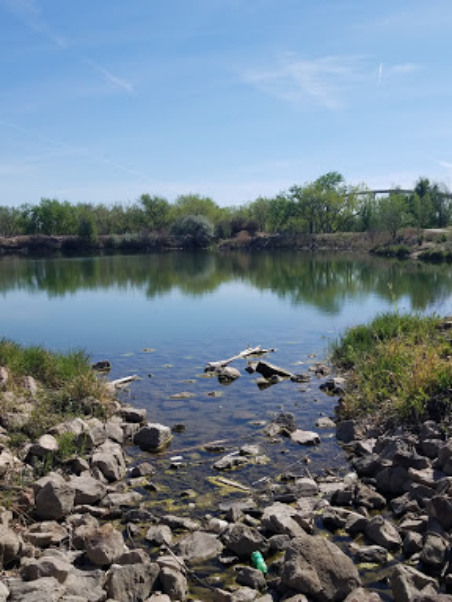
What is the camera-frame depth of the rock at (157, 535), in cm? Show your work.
Opposite edges: (144, 536), (173, 536)
True span parallel to the image plane ≈ 33.0 cm
Span in the image = 173 - 144 = 29 px
Focal length ≈ 580 px
Depth = focal length · true span / span in the image = 580 · 33.0 / 29 = 660.0 cm
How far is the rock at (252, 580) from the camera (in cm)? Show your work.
Opposite edges: (236, 573), (266, 583)
True span parallel to the image plane ≈ 31.4 cm
Span in the image = √((266 - 236)² + (583 - 573)²) = 32 px
Depth = focal length · true span / span in the image = 580 · 31.4 / 32 = 569.1 cm
